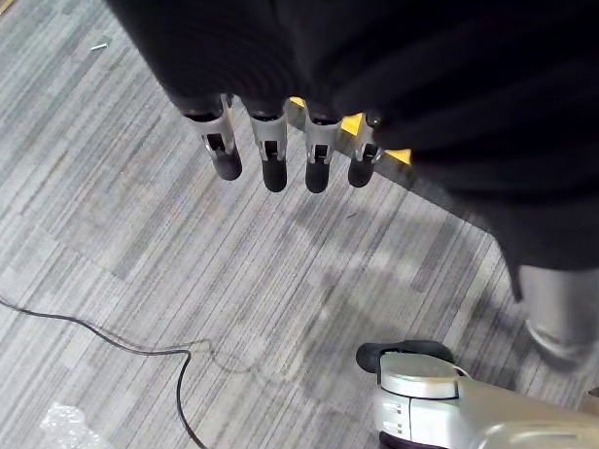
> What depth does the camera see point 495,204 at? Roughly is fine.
7 centimeters
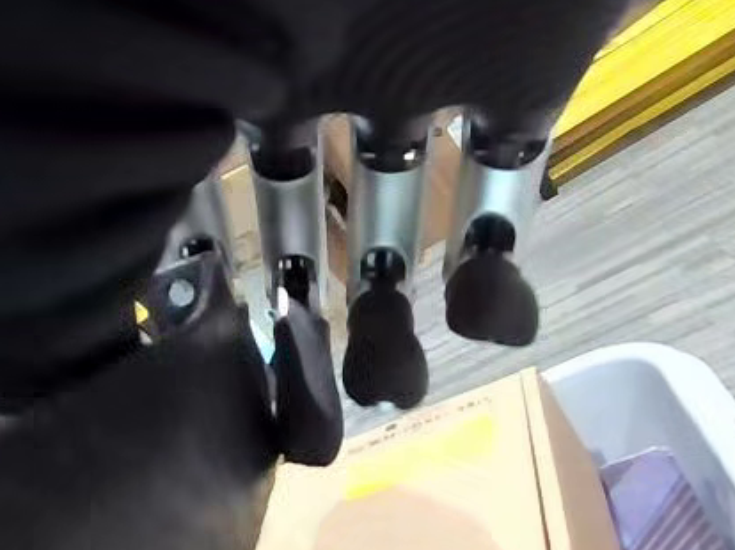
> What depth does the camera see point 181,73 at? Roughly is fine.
6 centimeters
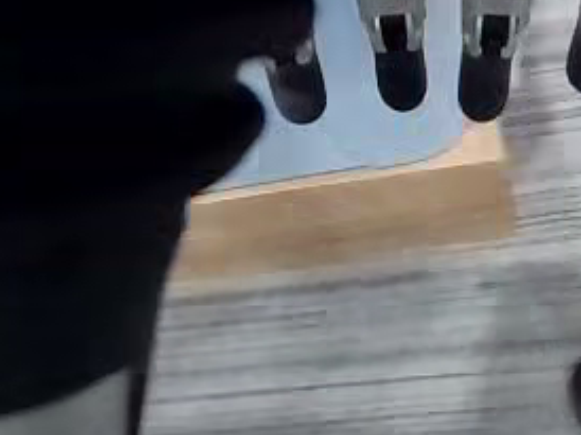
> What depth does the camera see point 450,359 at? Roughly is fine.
58 centimeters
